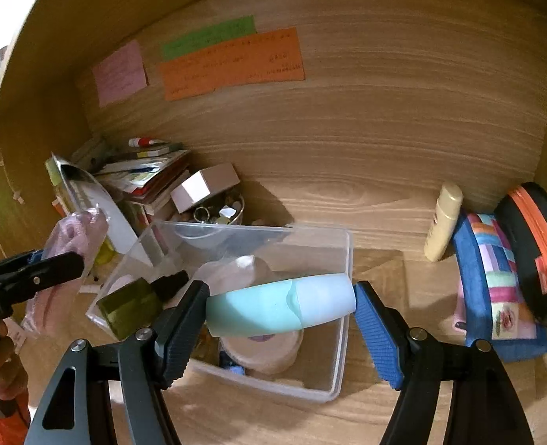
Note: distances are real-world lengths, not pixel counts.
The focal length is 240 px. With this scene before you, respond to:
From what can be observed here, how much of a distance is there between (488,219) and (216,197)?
36.2 centimetres

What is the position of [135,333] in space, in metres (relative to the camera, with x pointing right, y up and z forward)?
(-0.049, -0.039, 0.070)

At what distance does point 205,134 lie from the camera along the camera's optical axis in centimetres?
32.0

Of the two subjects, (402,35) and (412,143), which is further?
(412,143)

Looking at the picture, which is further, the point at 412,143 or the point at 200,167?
the point at 200,167

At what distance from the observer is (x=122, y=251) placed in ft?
1.233

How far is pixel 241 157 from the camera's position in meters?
0.327

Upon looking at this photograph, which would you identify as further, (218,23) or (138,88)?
(138,88)

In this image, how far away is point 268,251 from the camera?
0.277m

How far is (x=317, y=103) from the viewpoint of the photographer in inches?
9.71

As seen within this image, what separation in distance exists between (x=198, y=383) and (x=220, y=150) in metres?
0.296

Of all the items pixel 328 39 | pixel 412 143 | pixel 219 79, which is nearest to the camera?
pixel 328 39

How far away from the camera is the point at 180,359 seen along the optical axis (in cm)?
7.2

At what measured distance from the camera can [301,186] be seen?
1.063 feet

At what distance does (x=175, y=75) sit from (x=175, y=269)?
0.903 feet

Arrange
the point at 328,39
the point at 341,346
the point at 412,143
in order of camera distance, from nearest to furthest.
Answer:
1. the point at 341,346
2. the point at 328,39
3. the point at 412,143

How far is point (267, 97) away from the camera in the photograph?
260 mm

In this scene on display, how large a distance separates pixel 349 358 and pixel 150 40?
0.463m

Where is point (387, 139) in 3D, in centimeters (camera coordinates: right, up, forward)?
(12.9, 9.5, 24.3)

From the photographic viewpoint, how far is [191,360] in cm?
15.1

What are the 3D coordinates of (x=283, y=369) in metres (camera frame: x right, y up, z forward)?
(0.008, -0.128, 0.185)

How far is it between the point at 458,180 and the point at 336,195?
0.166m

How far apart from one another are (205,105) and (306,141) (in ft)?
0.470
